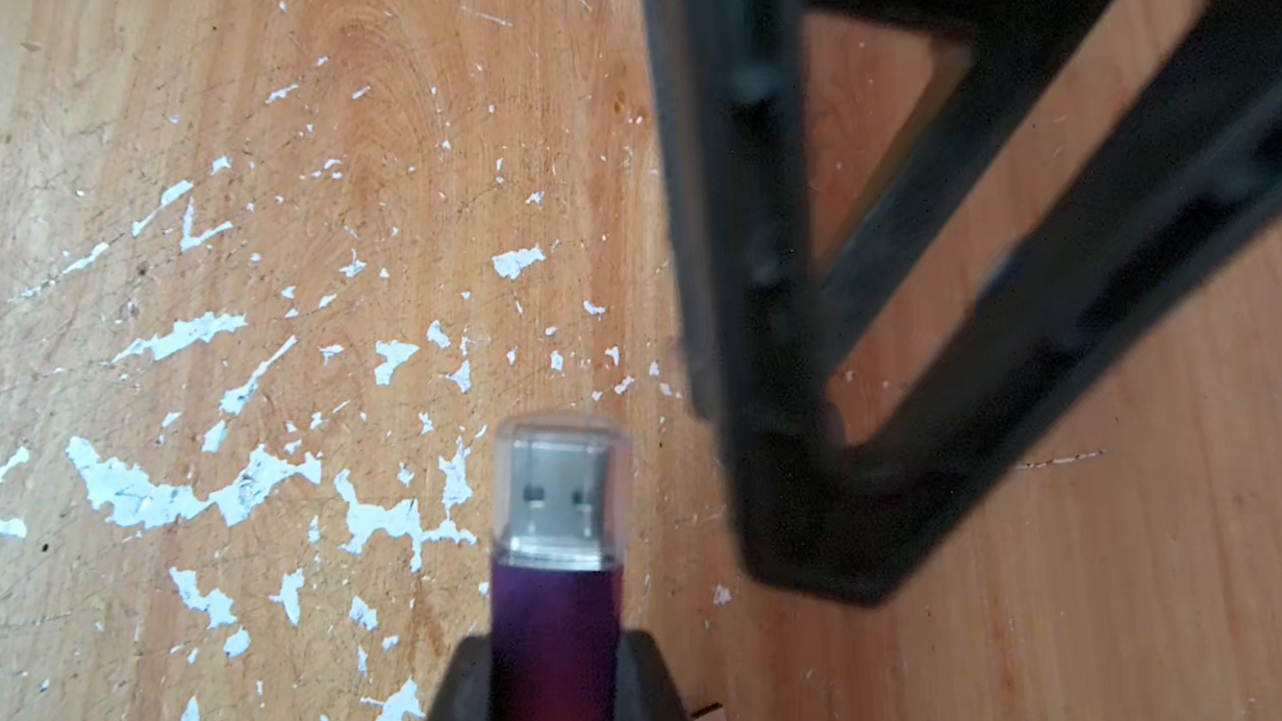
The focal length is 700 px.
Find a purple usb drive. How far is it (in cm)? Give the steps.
Pixel: (558, 453)
Edges: (490, 607), (619, 611)
Apparent size = √((619 - 490)² + (611 - 607)²) = 129 px
Real size ≈ 1.7 cm
Depth = focal length × real size / apparent size = 700 × 1.7 / 129 = 9.2 cm
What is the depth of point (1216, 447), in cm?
35.8
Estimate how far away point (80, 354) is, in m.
0.213
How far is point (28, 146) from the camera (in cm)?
22.0
